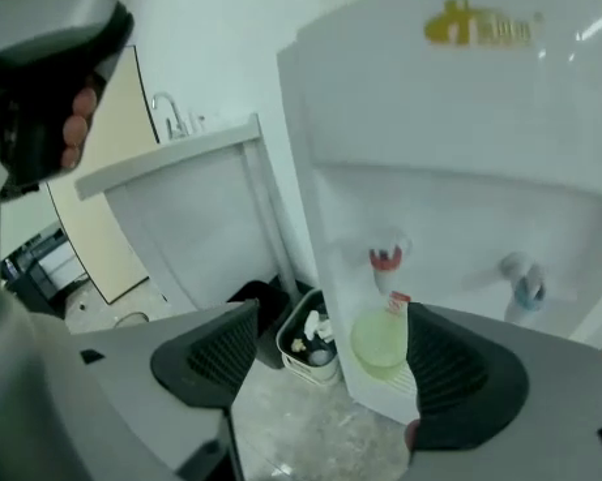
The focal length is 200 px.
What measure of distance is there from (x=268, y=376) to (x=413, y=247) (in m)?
0.768

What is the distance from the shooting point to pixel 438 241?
0.444 feet

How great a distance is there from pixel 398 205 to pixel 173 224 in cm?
55.5

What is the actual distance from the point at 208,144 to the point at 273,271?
1.835 ft

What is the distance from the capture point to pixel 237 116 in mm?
579

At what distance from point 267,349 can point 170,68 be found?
133.4 centimetres

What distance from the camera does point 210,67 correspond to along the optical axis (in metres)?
0.526

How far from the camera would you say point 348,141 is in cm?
13.3

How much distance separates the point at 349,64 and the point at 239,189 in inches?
22.97

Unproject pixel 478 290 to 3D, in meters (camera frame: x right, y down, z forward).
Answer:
(0.152, 0.051, 0.134)

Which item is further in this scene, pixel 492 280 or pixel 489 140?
pixel 492 280

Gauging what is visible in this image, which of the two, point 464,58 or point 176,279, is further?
point 176,279

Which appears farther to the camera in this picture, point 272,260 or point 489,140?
point 272,260

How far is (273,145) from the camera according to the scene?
1.805 feet

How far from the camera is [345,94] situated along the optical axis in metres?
0.110

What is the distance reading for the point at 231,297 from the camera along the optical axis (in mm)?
713

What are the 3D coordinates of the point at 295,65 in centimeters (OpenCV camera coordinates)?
(-0.8, -13.6, 11.9)

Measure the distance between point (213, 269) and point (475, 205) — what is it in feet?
2.228

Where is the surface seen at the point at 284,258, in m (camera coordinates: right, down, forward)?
(-0.071, 0.077, 0.836)

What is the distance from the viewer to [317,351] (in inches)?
24.50

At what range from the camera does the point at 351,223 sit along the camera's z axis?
0.184 m

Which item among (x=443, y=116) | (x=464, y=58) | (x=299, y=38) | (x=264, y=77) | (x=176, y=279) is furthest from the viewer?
(x=176, y=279)

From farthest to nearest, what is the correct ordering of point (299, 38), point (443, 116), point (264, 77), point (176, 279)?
point (176, 279)
point (264, 77)
point (299, 38)
point (443, 116)
